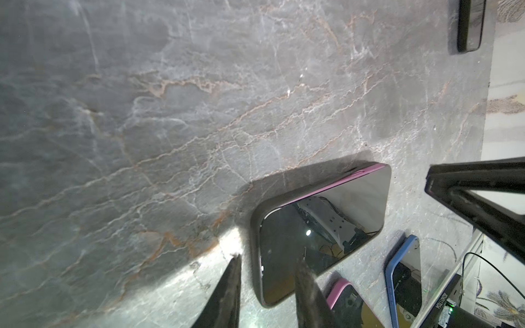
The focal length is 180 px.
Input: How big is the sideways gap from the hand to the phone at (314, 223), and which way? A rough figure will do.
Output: right 4 centimeters
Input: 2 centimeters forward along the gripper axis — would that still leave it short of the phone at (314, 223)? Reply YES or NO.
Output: YES
